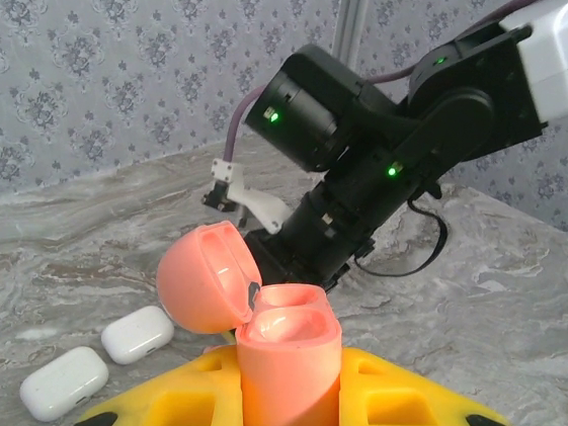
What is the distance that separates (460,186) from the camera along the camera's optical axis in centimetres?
71.0

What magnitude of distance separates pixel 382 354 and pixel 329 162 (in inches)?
8.65

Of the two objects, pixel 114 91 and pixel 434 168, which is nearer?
pixel 434 168

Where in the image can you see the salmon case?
(291, 335)

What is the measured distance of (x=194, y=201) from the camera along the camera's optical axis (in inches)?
22.16

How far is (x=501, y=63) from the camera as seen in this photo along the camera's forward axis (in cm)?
21.0

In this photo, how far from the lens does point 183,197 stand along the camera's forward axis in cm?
56.6

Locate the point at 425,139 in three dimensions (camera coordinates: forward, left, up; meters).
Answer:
(0.236, -0.084, 0.044)

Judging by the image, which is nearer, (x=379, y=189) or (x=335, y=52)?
(x=379, y=189)

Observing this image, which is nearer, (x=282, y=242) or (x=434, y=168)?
(x=434, y=168)

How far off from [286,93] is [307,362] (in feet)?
0.685

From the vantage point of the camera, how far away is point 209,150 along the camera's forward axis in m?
0.702

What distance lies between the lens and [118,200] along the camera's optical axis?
21.32 inches

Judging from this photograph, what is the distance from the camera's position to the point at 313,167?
0.267 meters

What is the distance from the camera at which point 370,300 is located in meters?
0.447

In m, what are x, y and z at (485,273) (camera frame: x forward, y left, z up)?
(0.514, -0.261, -0.079)

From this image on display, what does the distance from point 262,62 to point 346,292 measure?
1.613 ft

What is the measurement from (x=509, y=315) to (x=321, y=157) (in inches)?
13.45
